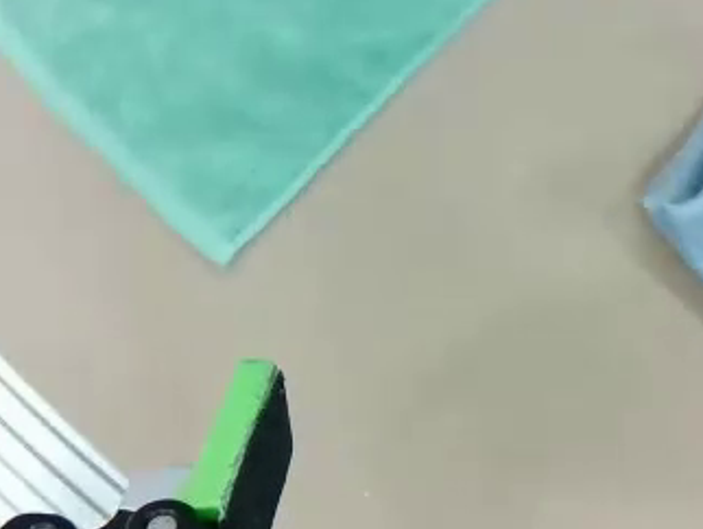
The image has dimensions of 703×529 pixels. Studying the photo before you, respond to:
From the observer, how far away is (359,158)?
506mm

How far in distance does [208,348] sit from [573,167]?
0.887 feet

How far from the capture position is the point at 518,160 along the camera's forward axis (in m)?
0.51

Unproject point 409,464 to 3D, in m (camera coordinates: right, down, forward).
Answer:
(0.036, 0.136, 0.526)

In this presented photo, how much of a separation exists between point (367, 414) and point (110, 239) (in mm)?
203

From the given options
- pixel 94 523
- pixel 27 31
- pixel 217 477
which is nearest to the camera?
pixel 217 477

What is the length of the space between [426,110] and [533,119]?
7.3cm

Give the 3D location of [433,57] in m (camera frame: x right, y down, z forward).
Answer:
(0.052, -0.135, 0.503)

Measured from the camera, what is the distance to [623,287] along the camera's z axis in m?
0.52

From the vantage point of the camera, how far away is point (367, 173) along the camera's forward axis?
0.51 m

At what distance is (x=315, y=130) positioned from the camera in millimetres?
502

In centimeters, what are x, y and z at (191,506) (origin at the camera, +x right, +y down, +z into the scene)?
(-2.3, 3.4, 10.7)

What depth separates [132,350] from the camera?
509mm

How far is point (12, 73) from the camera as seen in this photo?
489mm

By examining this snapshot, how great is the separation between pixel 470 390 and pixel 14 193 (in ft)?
1.09

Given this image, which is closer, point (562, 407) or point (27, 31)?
point (27, 31)

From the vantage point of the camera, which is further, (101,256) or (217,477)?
(101,256)

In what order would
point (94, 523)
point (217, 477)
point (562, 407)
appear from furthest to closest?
point (94, 523) > point (562, 407) > point (217, 477)

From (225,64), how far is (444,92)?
5.66 inches

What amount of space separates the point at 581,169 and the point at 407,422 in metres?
0.21

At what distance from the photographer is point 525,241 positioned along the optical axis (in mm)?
517

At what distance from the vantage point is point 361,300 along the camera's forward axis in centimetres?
51.4
